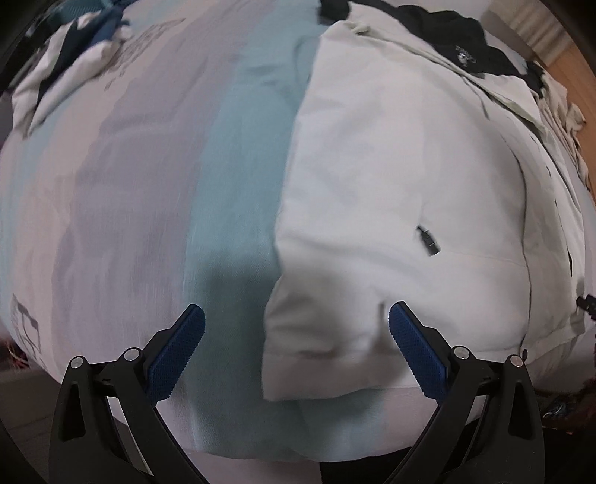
### what is distance of the spot at pixel <485, 262> to the camera
Answer in inches. Digits only.
5

### So how far away from us is the spot at pixel <218, 279> in this picture? Answer in inches. Digits only.
5

### Estimate the distance between the camera and the spot at pixel <307, 152>. Answer in inches. Digits only.
5

### From this vantage point, how far off is the spot at pixel <403, 282>? Answer in inches. Digits only.
4

### What's the z-distance of the spot at pixel <370, 152> from the camera? Answer in inches. Digits only.
5

